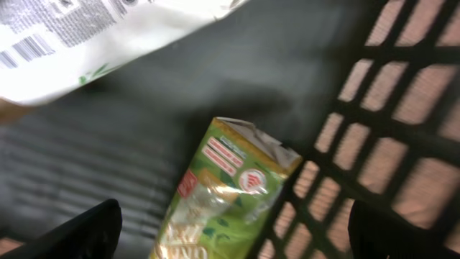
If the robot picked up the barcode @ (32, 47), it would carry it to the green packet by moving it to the right in the frame.
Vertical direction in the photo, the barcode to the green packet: down.
